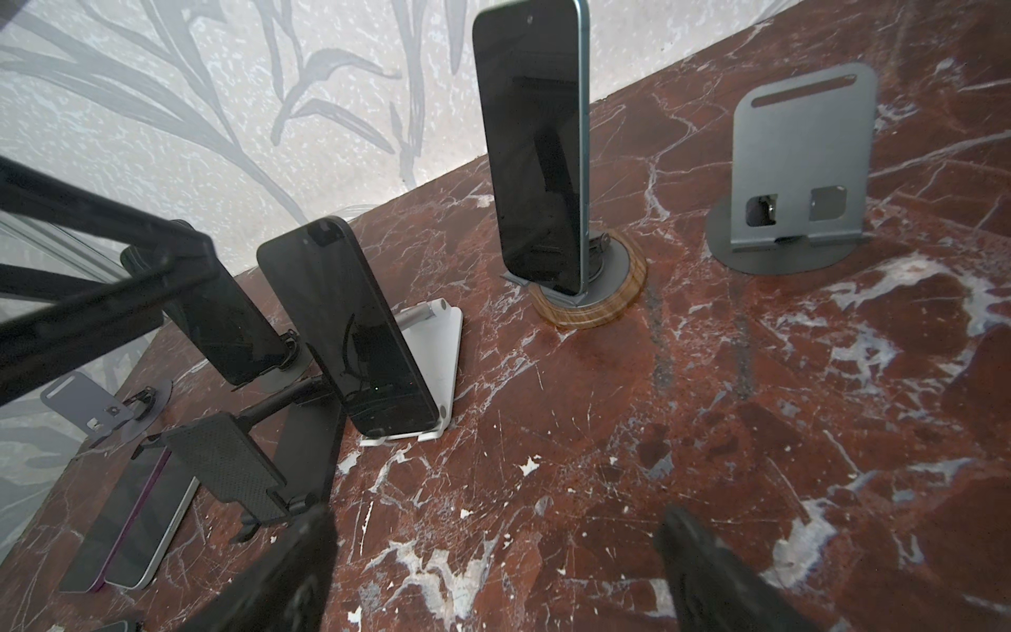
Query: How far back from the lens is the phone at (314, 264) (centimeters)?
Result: Roughly 21.3 cm.
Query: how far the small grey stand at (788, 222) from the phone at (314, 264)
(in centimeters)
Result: Somewhere around 27.6 cm.
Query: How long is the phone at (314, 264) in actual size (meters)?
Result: Probably 0.146 m.
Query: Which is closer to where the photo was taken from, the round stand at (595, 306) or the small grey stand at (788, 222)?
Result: the small grey stand
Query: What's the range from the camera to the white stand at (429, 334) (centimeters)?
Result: The depth is 31.7 cm.
